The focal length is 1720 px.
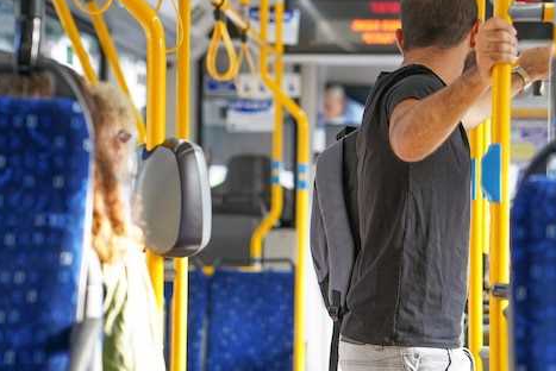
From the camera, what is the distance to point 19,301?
2.71m

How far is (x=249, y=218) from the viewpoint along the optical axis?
13.1 m

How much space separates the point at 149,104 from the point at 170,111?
8319 mm

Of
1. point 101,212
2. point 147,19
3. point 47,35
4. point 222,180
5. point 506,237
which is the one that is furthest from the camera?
point 222,180

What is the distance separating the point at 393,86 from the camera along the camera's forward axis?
13.3 ft

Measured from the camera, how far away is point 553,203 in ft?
8.06

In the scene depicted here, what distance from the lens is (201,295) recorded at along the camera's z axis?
11.3 meters

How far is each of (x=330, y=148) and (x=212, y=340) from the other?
23.2 ft

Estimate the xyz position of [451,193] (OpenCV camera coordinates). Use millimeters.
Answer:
(408, 18, 4038)

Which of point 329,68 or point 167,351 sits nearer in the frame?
point 167,351

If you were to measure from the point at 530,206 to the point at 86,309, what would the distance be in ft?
2.68

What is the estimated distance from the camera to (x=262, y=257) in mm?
12799

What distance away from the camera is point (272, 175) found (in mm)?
12153

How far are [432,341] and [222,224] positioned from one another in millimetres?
9205

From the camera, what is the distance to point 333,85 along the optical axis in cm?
1512

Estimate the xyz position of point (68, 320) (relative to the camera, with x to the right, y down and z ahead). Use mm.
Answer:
(-329, 212, 2707)

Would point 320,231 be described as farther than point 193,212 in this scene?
Yes

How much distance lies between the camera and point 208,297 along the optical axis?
37.4 ft

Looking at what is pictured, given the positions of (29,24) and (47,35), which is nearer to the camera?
(29,24)

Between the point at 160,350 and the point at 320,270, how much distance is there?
1.00 meters

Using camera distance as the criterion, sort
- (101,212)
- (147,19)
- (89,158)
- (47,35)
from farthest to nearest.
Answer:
(47,35) > (147,19) > (101,212) > (89,158)

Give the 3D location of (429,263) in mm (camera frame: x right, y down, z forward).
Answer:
(349, 180, 3975)

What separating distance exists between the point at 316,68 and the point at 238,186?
1.22 metres
